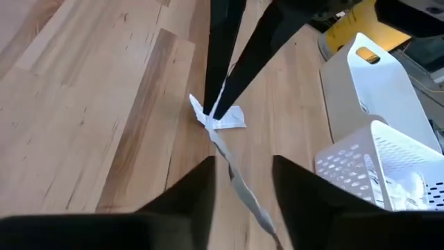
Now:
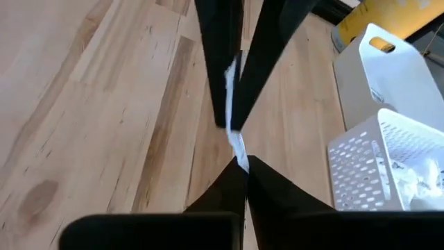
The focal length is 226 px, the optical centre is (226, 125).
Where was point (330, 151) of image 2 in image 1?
[318, 162]
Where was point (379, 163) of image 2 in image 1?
[372, 179]
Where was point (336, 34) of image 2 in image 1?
[323, 42]
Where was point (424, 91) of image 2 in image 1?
[407, 104]
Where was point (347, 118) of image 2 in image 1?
[334, 128]
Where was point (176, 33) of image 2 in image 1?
[156, 25]
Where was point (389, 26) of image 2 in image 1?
[376, 37]
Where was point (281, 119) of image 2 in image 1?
[268, 126]
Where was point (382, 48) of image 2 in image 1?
[367, 59]
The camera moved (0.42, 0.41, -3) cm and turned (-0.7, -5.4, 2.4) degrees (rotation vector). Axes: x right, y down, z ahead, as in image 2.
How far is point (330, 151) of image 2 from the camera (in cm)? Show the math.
Same point in image 1: (318, 162)
Lens distortion: small
With the camera's turn undone = (318, 162) rotated by (0.7, 5.4, -2.4) degrees = (345, 156)
Parallax in x = 345 − 330 = 15 px
Pixels from centre = 345 − 226 = 119 px
Depth = (focal length × move right − pixels from centre × move ahead) / parallax = (226 × 0.42 − 119 × (-3)) / 15 = (94.92 − (-357)) / 15 = 451.92 / 15 = 30.1 cm
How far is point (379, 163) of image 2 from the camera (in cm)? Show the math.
Same point in image 1: (372, 179)
Lens distortion: small
With the camera's turn undone = (372, 179) rotated by (0.7, 5.4, -2.4) degrees = (406, 173)
Parallax in x = 406 − 379 = 27 px
Pixels from centre = 406 − 226 = 180 px
Depth = (focal length × move right − pixels from centre × move ahead) / parallax = (226 × 0.42 − 180 × (-3)) / 27 = (94.92 − (-540)) / 27 = 634.92 / 27 = 23.5 cm
